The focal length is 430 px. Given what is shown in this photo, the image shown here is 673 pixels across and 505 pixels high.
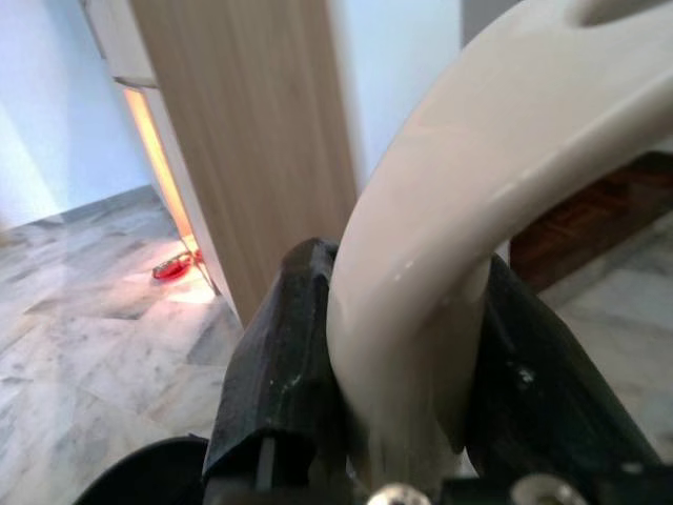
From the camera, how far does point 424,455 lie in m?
0.07

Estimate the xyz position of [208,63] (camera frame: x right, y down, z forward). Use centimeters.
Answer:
(-28.5, -40.6, 93.0)

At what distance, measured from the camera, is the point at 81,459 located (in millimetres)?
996

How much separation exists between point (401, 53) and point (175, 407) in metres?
1.00

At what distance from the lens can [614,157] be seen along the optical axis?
0.211ft

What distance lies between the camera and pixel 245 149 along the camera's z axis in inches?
40.30

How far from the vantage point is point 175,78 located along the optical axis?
0.91 m

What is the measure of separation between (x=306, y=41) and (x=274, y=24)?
8.4 cm

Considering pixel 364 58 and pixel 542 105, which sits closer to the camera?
pixel 542 105

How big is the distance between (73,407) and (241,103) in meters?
0.93

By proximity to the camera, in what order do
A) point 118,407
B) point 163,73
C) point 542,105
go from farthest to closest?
1. point 118,407
2. point 163,73
3. point 542,105

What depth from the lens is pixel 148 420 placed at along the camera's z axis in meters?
1.06

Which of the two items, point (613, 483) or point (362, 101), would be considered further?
point (362, 101)

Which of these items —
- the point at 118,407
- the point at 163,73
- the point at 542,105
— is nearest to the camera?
the point at 542,105

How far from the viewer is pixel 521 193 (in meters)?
0.06

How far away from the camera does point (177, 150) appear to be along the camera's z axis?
39.75 inches

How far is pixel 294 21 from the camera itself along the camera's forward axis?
38.71 inches

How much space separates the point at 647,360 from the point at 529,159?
1.15 metres

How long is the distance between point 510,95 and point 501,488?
0.06 m

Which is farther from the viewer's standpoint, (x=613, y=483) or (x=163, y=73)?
(x=163, y=73)

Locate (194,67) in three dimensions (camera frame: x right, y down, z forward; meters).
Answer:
(-0.314, -0.393, 0.921)

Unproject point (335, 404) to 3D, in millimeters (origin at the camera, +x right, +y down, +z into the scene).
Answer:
(0, 23, 62)

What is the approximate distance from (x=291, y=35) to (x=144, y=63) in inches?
13.46
